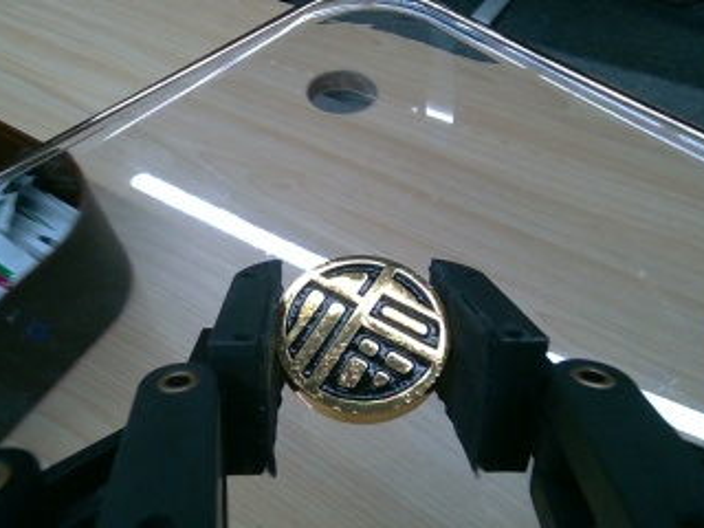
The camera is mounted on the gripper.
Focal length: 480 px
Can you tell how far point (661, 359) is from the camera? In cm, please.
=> 24.0
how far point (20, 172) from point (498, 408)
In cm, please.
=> 24.3
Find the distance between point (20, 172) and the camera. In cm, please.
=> 21.9
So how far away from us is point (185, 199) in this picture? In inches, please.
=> 11.0
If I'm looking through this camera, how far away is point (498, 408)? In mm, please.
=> 77
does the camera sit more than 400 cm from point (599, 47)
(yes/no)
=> No
